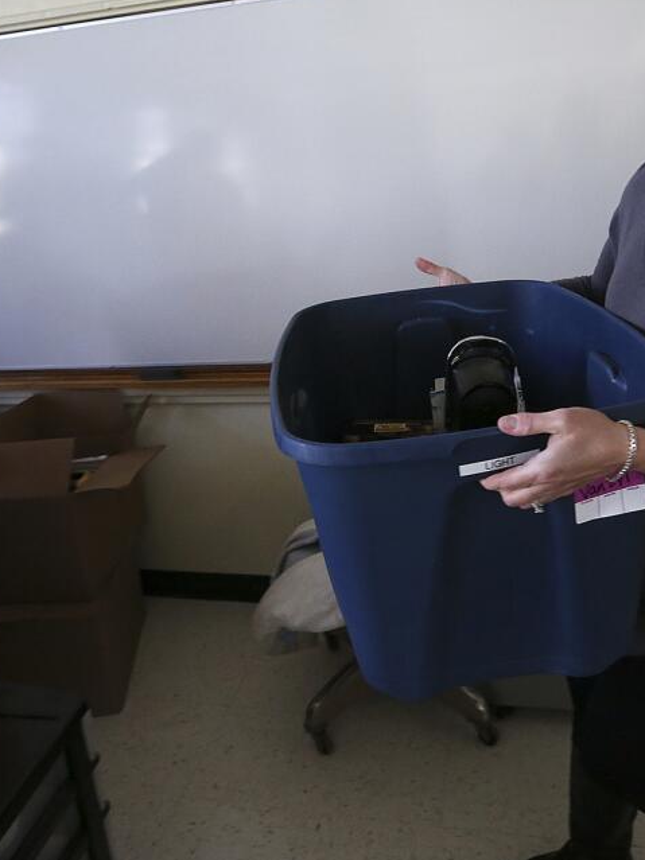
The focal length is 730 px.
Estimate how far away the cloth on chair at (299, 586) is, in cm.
185.7
